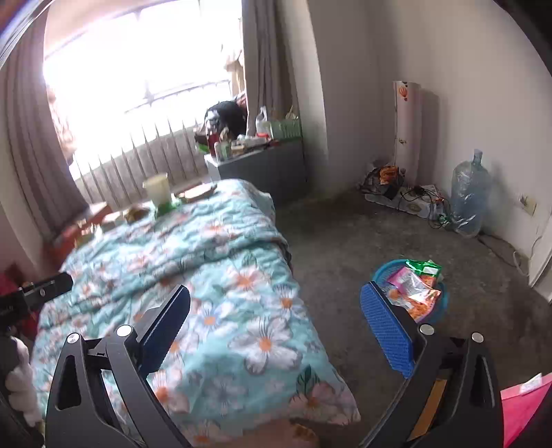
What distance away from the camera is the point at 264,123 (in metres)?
1.265

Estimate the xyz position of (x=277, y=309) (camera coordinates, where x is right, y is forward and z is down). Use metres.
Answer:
(0.005, 0.248, 0.102)

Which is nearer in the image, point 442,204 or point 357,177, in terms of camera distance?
point 442,204

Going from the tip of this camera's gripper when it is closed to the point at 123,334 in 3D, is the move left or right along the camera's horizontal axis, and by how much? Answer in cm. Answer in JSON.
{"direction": "left", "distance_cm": 5.7}

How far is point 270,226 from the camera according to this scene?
419 millimetres

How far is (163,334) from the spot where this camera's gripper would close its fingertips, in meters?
0.074

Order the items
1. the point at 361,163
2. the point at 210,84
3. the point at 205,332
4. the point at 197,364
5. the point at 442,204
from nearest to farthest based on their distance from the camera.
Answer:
the point at 197,364 → the point at 205,332 → the point at 442,204 → the point at 361,163 → the point at 210,84

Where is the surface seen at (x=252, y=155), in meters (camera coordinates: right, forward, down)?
(-0.122, 1.177, -0.417)

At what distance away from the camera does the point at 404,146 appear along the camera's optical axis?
1.111 meters

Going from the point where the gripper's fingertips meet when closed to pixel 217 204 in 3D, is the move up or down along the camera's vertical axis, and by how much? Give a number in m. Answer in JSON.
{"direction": "up", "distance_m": 0.089}

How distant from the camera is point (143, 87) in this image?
1.692 meters

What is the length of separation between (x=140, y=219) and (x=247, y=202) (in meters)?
0.315

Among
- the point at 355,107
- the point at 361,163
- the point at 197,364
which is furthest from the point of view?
the point at 361,163

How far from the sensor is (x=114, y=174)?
188.0cm

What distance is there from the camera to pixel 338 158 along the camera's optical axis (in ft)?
4.445

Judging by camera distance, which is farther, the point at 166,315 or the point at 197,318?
the point at 197,318

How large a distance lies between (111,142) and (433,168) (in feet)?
9.904

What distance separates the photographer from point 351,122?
125.5cm

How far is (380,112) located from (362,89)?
267 mm

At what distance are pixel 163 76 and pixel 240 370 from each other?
108.69 inches

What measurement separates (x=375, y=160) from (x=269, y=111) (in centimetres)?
90.7

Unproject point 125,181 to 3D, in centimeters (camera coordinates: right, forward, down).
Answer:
(-171.7, 198.3, -53.3)

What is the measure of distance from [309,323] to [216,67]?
2805 mm

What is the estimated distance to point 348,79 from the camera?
3.545 ft

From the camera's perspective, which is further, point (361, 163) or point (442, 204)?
point (361, 163)

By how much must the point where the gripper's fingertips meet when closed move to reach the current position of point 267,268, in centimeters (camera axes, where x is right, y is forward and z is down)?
(-1.1, 18.7, 2.5)

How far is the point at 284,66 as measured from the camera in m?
1.196
